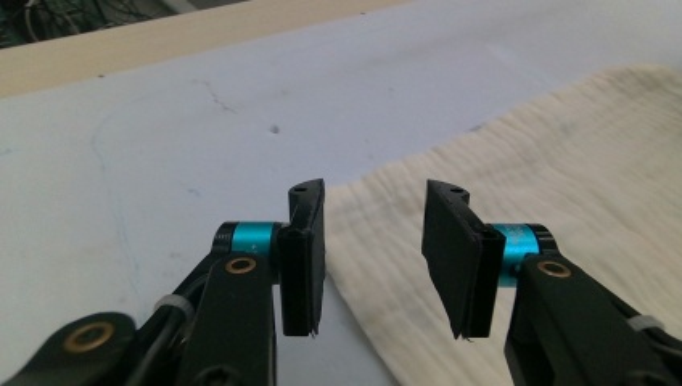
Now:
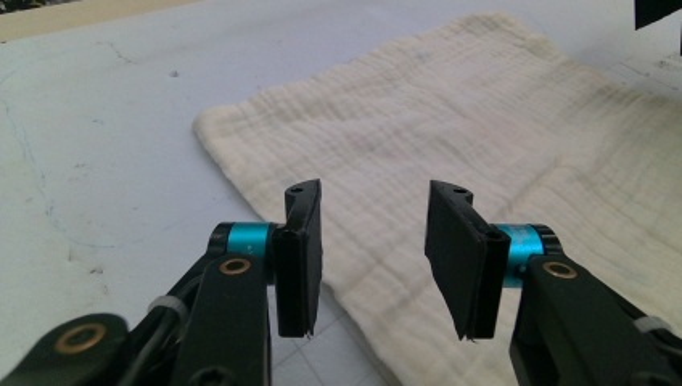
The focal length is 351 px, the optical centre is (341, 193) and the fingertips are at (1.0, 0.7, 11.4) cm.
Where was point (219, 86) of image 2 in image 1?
[325, 150]
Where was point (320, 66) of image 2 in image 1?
[441, 131]
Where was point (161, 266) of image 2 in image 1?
out of view
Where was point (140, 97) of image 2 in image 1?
[238, 159]
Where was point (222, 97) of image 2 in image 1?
[329, 166]
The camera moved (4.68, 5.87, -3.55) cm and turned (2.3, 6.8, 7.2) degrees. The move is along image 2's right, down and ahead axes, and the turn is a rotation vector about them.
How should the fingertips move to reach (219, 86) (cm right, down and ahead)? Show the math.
Match in image 1: (325, 150)
Lens distortion: small
Without the rotation = (325, 150) rotated by (-2.3, -6.8, -7.2) degrees = (279, 169)
Parallax in y = 169 − 86 = 83 px
Pixels from centre = 169 − 193 = -24 px
Depth = (focal length × move down − pixels from centre × move ahead) / parallax = (351 × 5.87 − (-24) × (-3.55)) / 83 = (2060.37 − 85.2) / 83 = 1975.17 / 83 = 23.8 cm
Right of the camera = (x − centre x) × depth / focal length = (219 − 341) × 23.8 / 351 = -8.3 cm
Down from the camera = (y − centre y) × depth / focal length = (86 − 193) × 23.8 / 351 = -7.3 cm
Offset = (right, down, depth) − fingertips = (-8.3, -7.3, 23.8) − (1.0, 0.7, 11.4) = (-9.3, -8.0, 12.4) cm
Is that point where the fingertips would close? no
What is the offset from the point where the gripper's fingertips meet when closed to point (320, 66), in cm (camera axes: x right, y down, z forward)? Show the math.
Match in image 1: (441, 131)
Lens distortion: small
Without the rotation = (441, 131) rotated by (-2.3, -6.8, -7.2) degrees = (389, 138)
Parallax in y = 138 − 66 = 72 px
Pixels from centre = 138 − 193 = -55 px
Depth = (focal length × move down − pixels from centre × move ahead) / parallax = (351 × 5.87 − (-55) × (-3.55)) / 72 = (2060.37 − 195.25) / 72 = 1865.12 / 72 = 25.9 cm
Right of the camera = (x − centre x) × depth / focal length = (320 − 341) × 25.9 / 351 = -1.5 cm
Down from the camera = (y − centre y) × depth / focal length = (66 − 193) × 25.9 / 351 = -9.4 cm
Offset = (right, down, depth) − fingertips = (-1.5, -9.4, 25.9) − (1.0, 0.7, 11.4) = (-2.5, -10.1, 14.5) cm
Is that point where the fingertips would close? no
